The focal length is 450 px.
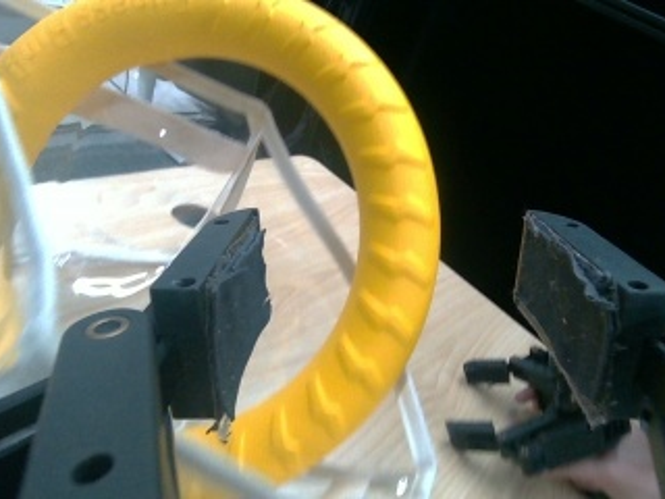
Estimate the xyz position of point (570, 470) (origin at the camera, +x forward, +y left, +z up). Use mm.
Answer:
(339, -187, -174)

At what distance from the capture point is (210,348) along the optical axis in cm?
8.0

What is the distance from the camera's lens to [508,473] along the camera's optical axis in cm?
36.5

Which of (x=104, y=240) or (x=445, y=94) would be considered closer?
(x=104, y=240)

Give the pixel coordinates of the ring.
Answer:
[381, 240]

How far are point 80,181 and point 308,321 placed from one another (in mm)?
267

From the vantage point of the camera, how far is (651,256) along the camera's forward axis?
3.283ft

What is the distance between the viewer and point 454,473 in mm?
350

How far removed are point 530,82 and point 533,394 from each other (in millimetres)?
971

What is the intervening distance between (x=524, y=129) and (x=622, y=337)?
121.4 centimetres

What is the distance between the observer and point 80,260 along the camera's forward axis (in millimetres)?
386

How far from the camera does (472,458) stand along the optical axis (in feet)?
1.197

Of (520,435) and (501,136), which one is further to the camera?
(501,136)

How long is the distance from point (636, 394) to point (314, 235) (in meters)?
0.468

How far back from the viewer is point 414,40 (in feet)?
4.359

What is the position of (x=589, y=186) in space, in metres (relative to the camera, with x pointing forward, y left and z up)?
(1.067, -0.634, 0.157)

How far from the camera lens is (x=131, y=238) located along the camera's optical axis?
42.8cm

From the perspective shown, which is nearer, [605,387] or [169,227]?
[605,387]
